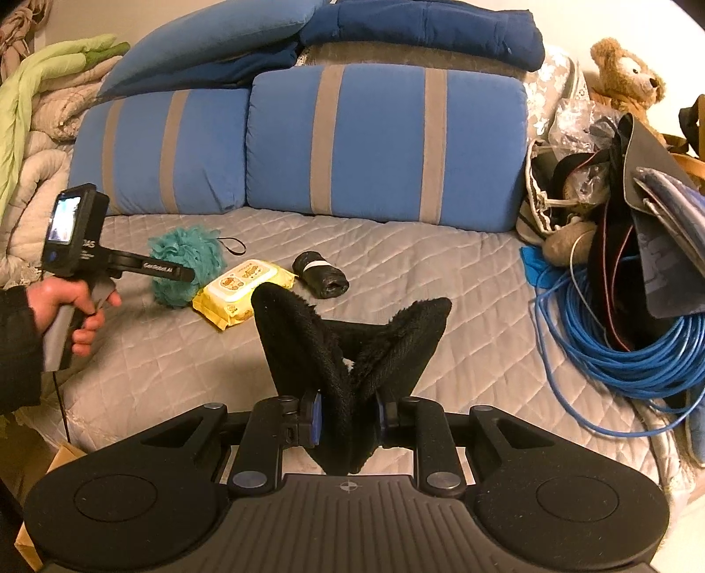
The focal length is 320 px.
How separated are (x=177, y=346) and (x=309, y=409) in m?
0.369

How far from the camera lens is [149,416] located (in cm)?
31.3

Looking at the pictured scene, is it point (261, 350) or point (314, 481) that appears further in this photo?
point (261, 350)

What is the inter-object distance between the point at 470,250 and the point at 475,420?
21.15 inches

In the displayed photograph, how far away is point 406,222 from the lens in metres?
0.621

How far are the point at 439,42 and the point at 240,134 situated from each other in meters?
0.491

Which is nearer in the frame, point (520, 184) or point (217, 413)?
point (217, 413)

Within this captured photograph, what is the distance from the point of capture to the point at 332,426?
11.1cm

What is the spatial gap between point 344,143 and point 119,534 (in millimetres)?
664

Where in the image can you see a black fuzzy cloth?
[352,352]

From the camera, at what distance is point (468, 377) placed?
0.354 meters

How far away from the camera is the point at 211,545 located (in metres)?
0.038

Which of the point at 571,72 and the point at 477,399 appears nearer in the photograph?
the point at 477,399

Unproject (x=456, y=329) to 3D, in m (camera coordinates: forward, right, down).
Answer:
(0.416, 0.141, 0.031)

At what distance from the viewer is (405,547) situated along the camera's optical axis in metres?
0.041

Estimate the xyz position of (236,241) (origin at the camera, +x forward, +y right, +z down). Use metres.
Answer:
(0.615, -0.220, -0.127)

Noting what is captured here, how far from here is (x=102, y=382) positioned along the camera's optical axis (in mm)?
338

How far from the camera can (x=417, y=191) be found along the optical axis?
0.607 m
